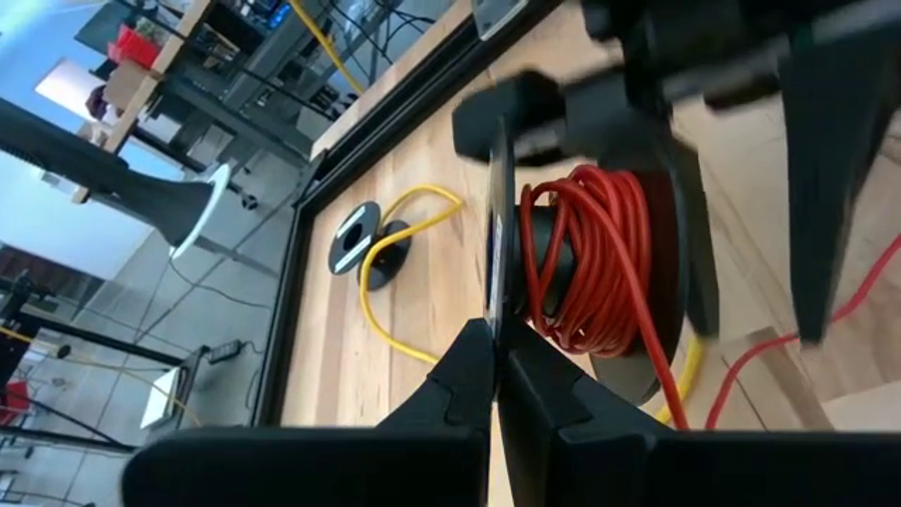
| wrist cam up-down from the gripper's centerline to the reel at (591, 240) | up 24mm |
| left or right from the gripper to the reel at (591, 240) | right |
